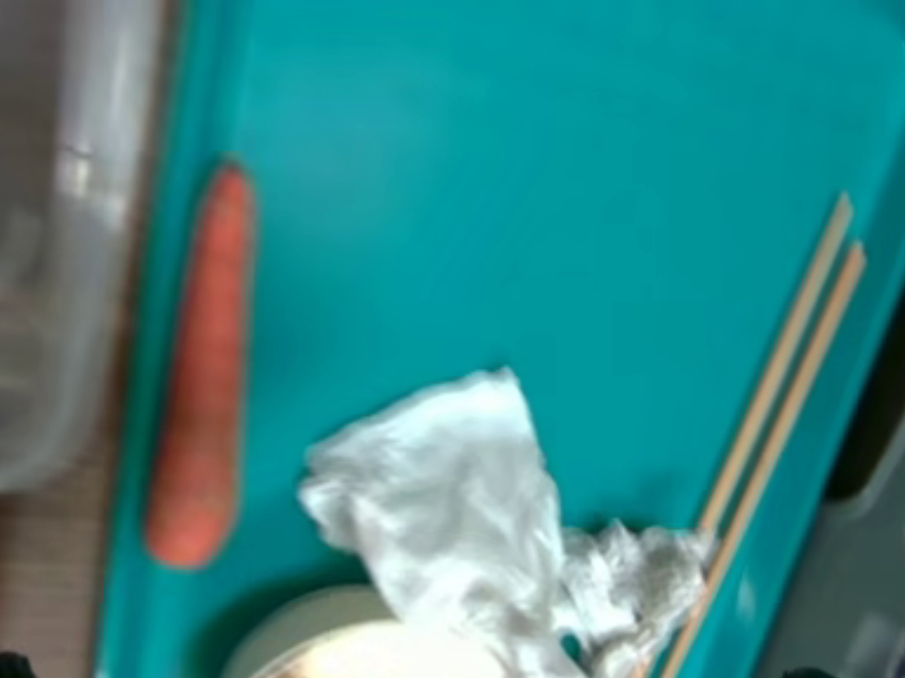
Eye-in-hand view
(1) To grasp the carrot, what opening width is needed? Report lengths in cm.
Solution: About 2.3 cm
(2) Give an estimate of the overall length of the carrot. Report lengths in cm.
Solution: About 12.6 cm
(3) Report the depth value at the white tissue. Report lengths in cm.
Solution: About 25.6 cm
